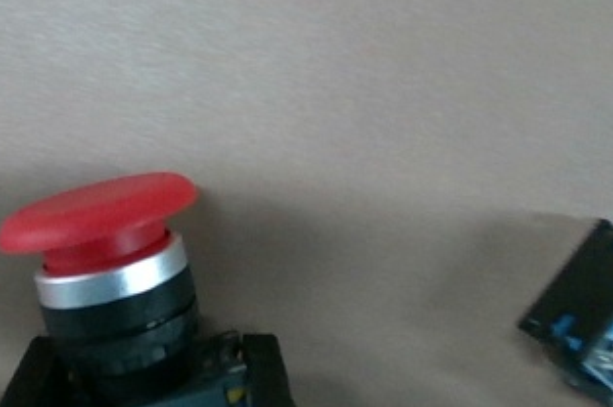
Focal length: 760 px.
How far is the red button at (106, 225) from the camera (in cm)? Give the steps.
Actual span ≈ 3.5 cm
Opposite edges: (2, 251), (188, 205)
Apparent span = √((188 - 2)² + (251 - 205)²) = 192 px
Depth = focal length × actual span / apparent span = 760 × 3.5 / 192 = 13.9 cm
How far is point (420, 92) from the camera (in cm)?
16.7
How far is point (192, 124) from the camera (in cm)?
16.3
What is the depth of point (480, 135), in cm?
16.7
